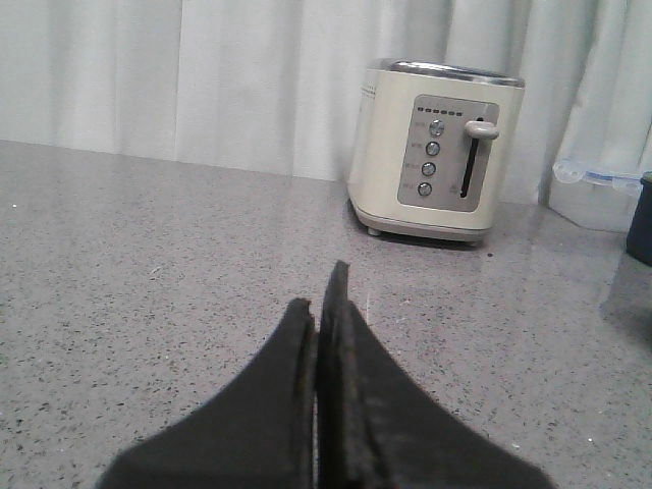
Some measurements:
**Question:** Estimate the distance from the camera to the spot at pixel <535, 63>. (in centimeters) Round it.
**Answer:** 70 centimeters

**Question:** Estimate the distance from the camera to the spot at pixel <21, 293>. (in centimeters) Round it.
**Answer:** 34 centimeters

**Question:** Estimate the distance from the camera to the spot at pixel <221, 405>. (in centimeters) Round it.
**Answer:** 7 centimeters

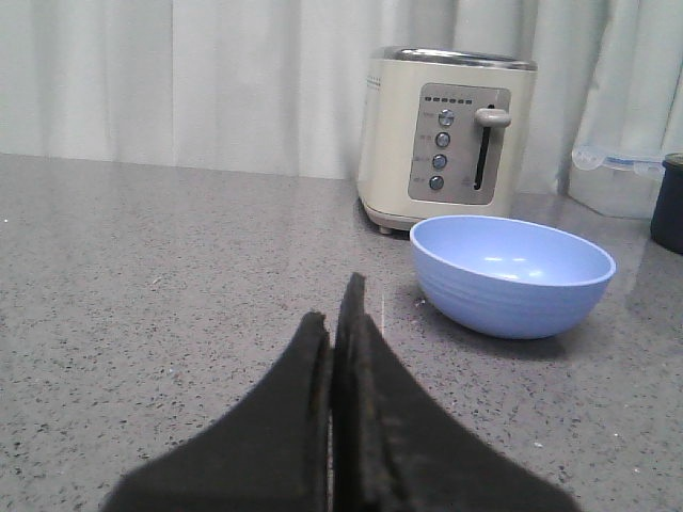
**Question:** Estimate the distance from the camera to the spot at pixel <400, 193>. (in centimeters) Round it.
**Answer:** 50 centimeters

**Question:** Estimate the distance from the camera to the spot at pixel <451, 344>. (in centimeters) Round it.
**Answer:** 34 centimeters

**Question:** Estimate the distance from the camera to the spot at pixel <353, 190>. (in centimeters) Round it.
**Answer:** 71 centimeters

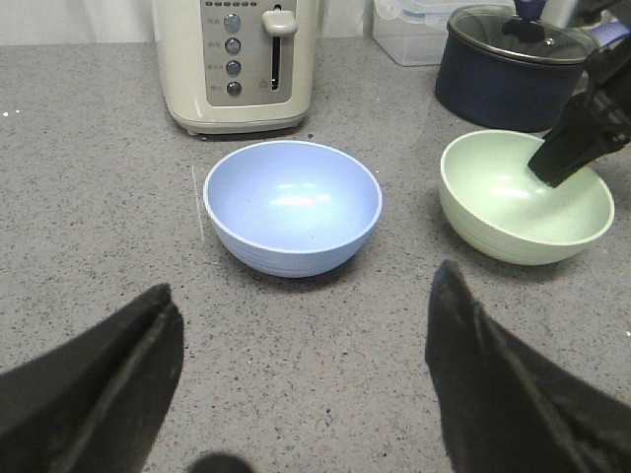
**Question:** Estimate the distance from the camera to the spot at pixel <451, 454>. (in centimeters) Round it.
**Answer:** 11 centimeters

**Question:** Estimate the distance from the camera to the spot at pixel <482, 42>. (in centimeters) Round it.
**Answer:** 52 centimeters

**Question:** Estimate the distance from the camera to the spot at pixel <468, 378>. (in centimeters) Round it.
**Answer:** 10 centimeters

